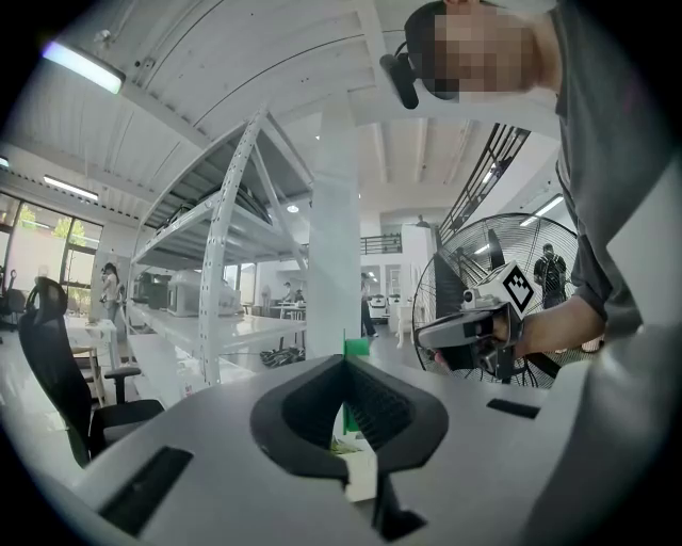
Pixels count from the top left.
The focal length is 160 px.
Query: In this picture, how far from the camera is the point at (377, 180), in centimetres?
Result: 544.5 centimetres
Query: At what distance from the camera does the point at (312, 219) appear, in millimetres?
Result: 796 millimetres
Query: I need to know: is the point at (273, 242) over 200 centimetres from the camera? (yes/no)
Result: no
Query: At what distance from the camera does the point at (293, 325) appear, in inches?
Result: 28.9 inches
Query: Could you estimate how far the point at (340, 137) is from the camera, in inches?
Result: 33.9 inches
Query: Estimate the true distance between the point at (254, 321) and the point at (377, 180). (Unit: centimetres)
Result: 625.7 centimetres
